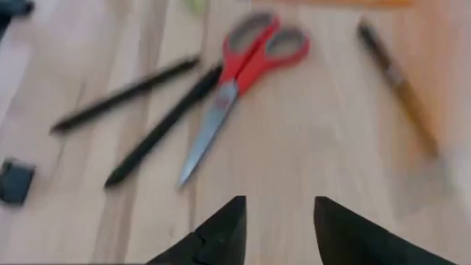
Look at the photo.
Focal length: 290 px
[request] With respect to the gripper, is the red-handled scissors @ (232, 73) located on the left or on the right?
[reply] left
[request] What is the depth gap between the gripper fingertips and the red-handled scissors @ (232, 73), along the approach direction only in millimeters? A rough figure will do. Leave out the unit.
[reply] 163
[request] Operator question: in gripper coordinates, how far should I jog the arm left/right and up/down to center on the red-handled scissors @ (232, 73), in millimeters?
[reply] left 28, up 38
